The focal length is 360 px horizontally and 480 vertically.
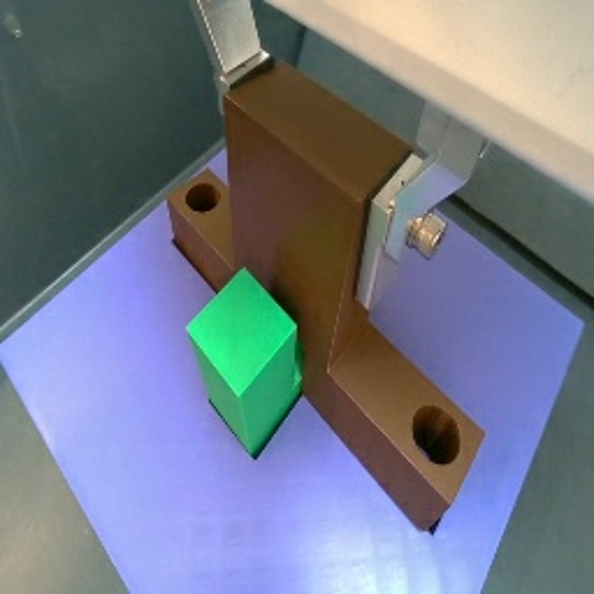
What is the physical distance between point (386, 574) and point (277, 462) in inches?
2.27

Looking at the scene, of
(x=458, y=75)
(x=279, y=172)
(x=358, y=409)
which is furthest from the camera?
(x=358, y=409)

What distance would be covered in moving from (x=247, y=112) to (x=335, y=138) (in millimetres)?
31

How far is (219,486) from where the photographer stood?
0.535 ft

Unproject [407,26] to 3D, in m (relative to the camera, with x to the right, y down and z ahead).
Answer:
(0.023, -0.039, 0.069)

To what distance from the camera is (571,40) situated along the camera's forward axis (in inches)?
2.14

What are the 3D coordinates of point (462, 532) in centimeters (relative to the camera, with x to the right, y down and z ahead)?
(7.6, 7.8, 15.7)

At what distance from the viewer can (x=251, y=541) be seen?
0.154 meters

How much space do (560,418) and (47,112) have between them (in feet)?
1.212

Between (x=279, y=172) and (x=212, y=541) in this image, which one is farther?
(x=212, y=541)

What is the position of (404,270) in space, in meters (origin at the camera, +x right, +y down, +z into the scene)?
(0.068, -0.012, 0.215)

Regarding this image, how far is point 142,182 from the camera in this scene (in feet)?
0.976

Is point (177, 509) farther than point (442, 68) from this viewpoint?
Yes

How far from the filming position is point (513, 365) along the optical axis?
0.627ft

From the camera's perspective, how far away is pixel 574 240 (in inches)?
10.61

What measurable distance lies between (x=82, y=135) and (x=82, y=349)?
130mm

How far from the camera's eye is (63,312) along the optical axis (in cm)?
19.7

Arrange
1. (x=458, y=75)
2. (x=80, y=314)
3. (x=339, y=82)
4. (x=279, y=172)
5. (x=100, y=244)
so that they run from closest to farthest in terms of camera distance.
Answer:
(x=458, y=75) < (x=279, y=172) < (x=80, y=314) < (x=100, y=244) < (x=339, y=82)

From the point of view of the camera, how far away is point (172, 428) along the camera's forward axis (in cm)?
17.3

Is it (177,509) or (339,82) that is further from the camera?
(339,82)

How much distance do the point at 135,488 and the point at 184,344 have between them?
0.056m

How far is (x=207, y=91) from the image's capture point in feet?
1.029

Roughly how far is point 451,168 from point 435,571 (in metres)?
0.127
